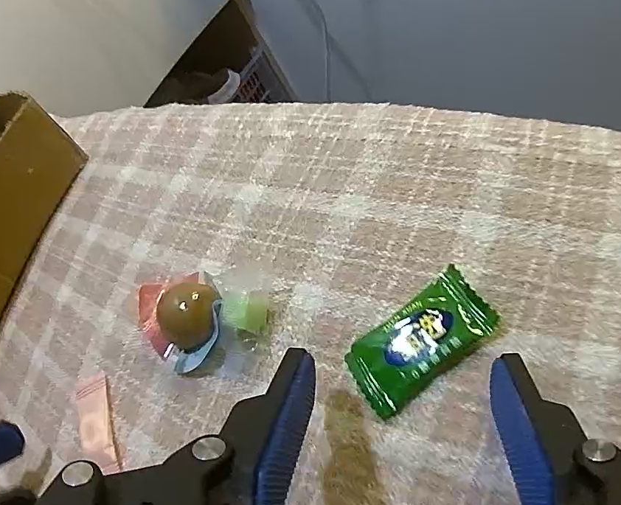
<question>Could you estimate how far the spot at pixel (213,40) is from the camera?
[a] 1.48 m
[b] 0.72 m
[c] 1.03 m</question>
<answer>[b] 0.72 m</answer>
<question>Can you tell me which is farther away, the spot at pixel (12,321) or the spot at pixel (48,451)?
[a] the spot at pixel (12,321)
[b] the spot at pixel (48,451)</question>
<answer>[a] the spot at pixel (12,321)</answer>
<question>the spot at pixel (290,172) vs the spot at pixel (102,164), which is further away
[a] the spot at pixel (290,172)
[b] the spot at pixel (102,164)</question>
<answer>[b] the spot at pixel (102,164)</answer>
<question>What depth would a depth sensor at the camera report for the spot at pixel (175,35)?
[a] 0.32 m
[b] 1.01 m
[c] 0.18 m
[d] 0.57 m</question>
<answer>[d] 0.57 m</answer>
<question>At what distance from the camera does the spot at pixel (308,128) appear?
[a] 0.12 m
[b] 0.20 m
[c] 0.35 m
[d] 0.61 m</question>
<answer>[b] 0.20 m</answer>
